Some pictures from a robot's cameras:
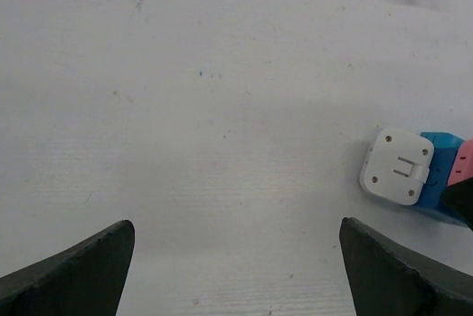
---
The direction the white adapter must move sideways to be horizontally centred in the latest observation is left.
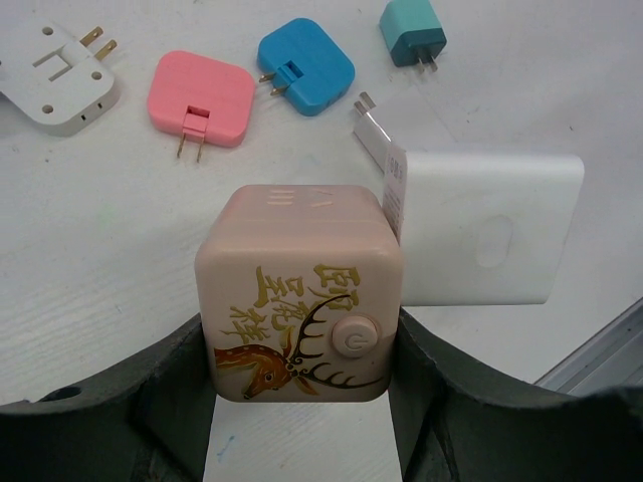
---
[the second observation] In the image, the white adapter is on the left.
